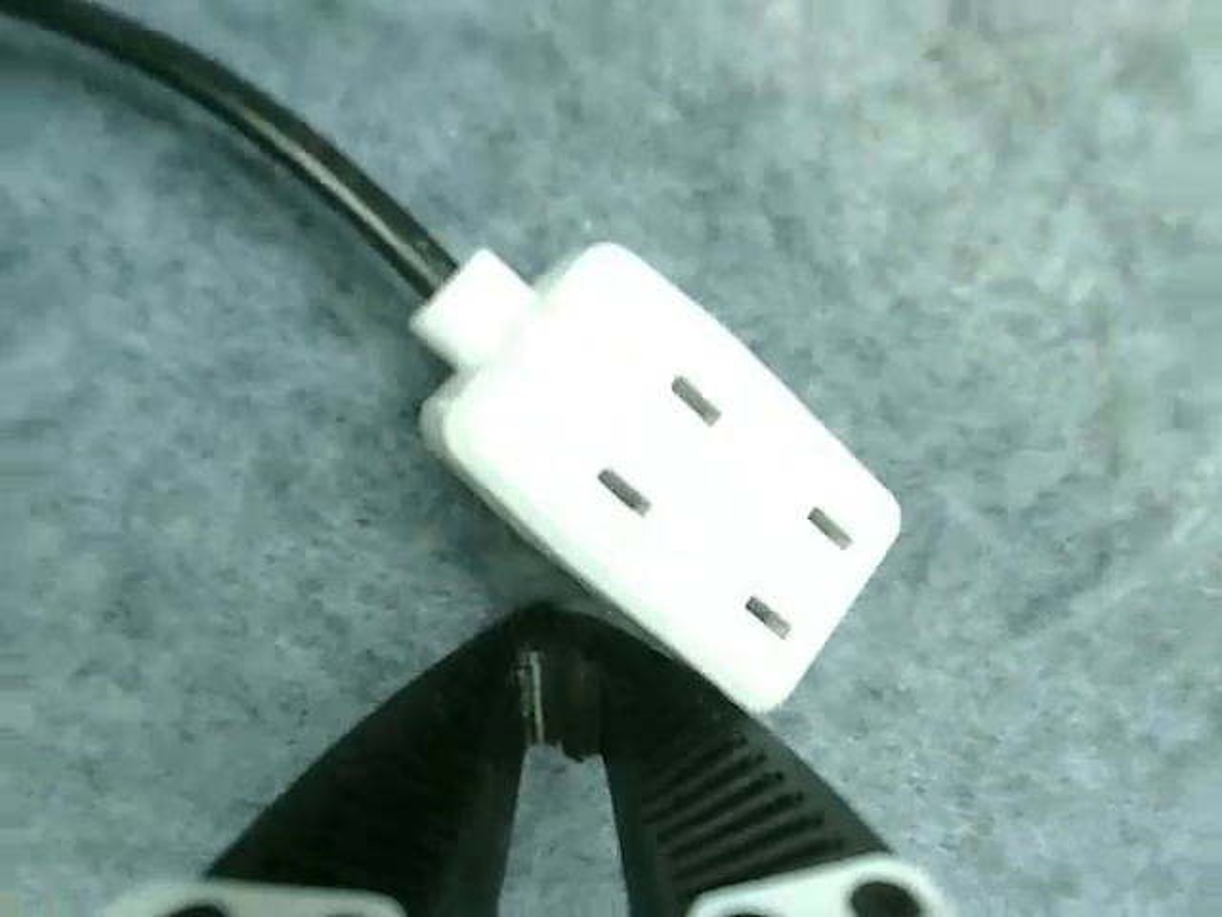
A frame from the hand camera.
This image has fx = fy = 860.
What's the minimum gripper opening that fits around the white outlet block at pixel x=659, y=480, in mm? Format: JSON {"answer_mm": 28}
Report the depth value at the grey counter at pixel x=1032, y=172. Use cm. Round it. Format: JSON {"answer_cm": 10}
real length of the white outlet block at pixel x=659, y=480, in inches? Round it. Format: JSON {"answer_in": 2}
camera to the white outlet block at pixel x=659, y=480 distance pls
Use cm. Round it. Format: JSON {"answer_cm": 8}
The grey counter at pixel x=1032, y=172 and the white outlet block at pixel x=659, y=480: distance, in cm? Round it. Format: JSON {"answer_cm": 6}
